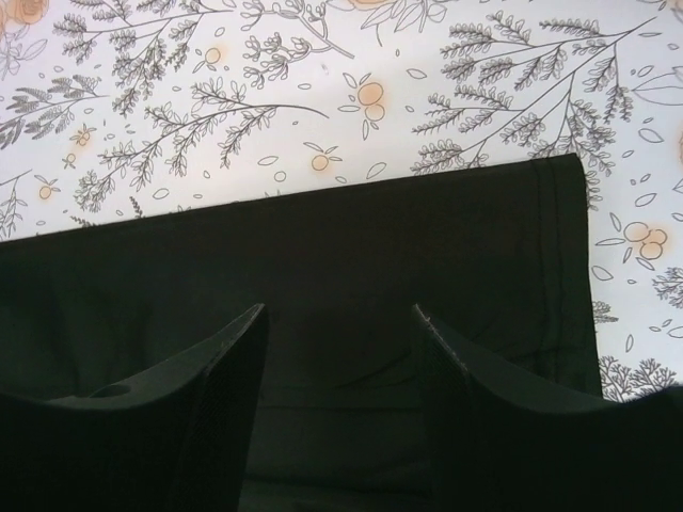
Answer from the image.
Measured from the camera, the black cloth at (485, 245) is 19 cm away.
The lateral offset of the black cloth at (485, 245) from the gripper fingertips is 6 cm to the right.
